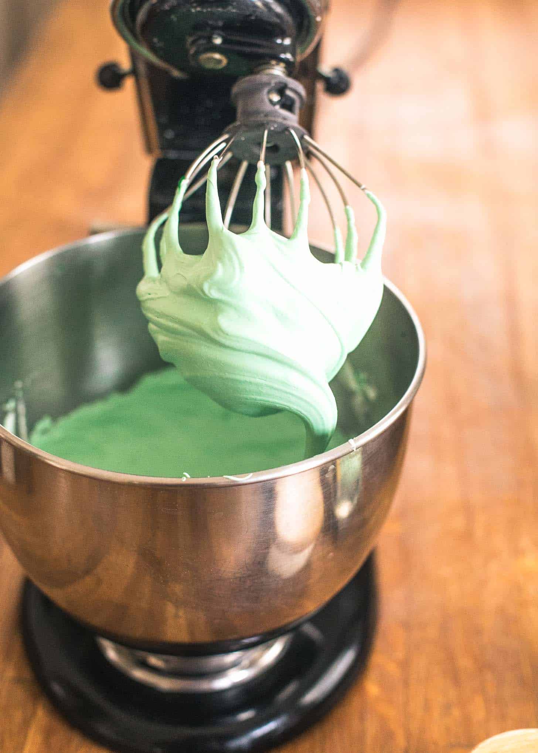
[request] The meringue dripping from whisk @ (261,307) — how wide is it in reality? Give it in cm. Reply in plain English.
[reply] Best guess: 11.0 centimetres.
